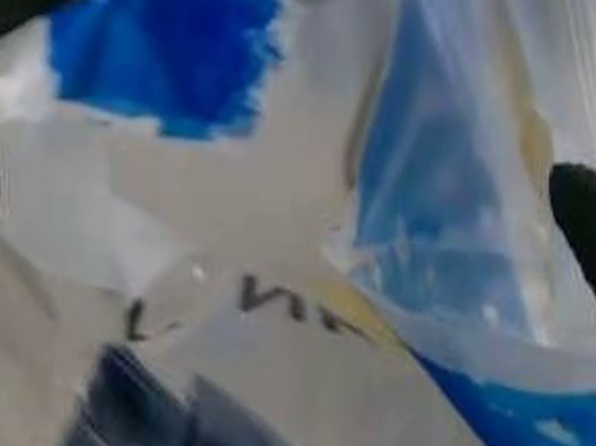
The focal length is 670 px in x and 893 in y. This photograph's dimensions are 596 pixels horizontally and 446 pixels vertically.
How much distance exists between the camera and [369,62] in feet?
0.928

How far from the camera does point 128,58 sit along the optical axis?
0.179 m

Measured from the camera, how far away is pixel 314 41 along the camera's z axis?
0.276 meters

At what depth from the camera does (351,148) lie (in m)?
0.300

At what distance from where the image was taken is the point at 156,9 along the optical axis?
0.591 ft

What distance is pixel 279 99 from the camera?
11.58 inches
